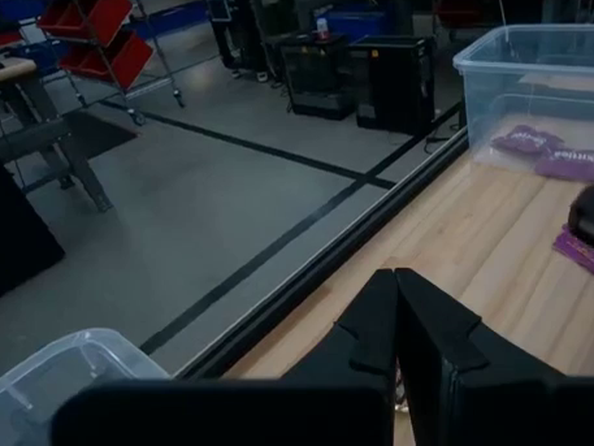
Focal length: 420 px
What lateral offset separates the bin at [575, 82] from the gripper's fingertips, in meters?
Close to 0.233 m to the right.
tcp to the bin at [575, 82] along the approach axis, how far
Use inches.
15.1 in ahead.
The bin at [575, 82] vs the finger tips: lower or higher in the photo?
In the photo, the bin at [575, 82] appears higher than the finger tips.
